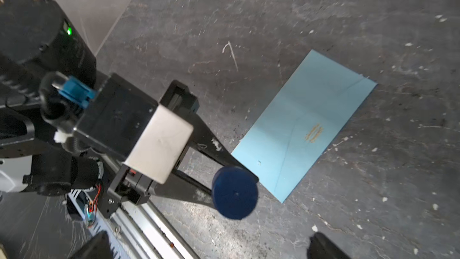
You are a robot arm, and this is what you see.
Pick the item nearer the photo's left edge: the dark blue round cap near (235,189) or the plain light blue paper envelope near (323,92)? The dark blue round cap
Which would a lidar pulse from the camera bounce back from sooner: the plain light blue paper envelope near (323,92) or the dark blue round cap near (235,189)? The dark blue round cap
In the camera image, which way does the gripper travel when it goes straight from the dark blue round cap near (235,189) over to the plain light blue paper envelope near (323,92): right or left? Right
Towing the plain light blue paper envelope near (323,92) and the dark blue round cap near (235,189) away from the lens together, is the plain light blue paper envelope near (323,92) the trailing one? No
